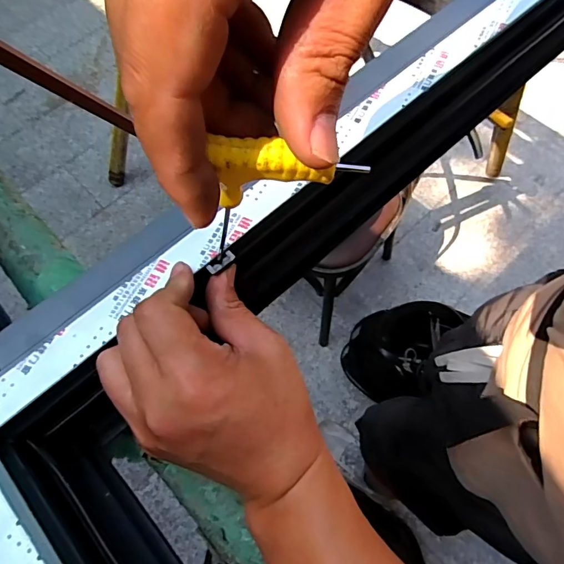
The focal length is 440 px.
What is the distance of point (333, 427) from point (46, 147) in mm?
1628

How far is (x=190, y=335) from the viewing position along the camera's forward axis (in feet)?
0.742

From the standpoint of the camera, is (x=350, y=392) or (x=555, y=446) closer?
(x=555, y=446)

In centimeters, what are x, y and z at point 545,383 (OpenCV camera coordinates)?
(20.6, 8.0, 34.4)

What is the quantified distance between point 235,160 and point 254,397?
131 millimetres

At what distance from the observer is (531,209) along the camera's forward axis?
1.644 m

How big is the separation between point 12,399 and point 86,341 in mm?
49

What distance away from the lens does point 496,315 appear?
0.663 meters

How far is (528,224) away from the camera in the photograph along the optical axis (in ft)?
5.315

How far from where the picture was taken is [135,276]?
275mm

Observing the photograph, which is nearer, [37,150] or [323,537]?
[323,537]

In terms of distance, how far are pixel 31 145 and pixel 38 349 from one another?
195.1 cm

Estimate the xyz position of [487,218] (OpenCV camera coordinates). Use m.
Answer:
(0.767, -0.237, 1.639)

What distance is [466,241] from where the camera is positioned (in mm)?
1603

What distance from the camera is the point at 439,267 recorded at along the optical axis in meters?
1.549

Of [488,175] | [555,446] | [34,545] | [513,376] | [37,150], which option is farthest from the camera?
[37,150]

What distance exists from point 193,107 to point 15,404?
0.698ft

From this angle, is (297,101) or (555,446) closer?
(297,101)

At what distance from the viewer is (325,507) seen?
0.808 ft

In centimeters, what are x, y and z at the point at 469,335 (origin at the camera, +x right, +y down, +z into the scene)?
(30.6, 8.6, 71.5)

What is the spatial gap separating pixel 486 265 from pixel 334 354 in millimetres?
641

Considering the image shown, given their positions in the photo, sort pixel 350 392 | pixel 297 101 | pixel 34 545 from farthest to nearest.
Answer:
pixel 350 392 > pixel 34 545 > pixel 297 101

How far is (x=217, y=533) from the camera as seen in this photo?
289mm
